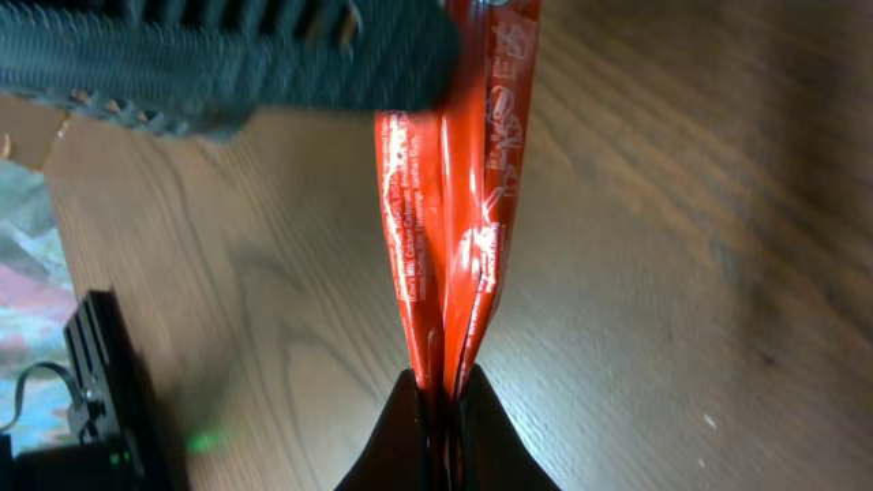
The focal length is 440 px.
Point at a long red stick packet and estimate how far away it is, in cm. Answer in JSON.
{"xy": [450, 150], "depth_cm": 7.7}
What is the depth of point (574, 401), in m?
0.221
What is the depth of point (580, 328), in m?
0.227
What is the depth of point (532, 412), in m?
0.230
